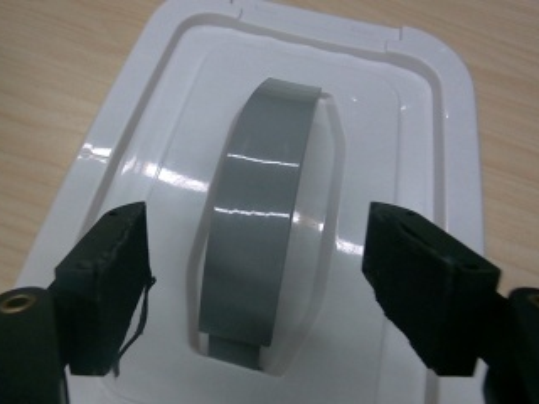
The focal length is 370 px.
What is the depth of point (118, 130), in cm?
17.5
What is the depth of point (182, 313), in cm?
14.2
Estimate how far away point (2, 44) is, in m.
0.20
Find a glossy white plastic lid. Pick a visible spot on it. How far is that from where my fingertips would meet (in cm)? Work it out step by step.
Where the fingertips would meet: pixel (253, 223), depth ≈ 11.2 cm
Glossy white plastic lid: pixel (393, 147), depth ≈ 17.6 cm
Ahead = object depth − fingertip depth = 17.6 − 11.2 = 6.4 cm
Right of the fingertips ≈ 7.3 cm
Down from the fingertips ≈ -3.3 cm
Straight-line distance = √(ahead² + right² + down²) = √(6.4² + 7.3² + (-3.3)²) = 10.3 cm
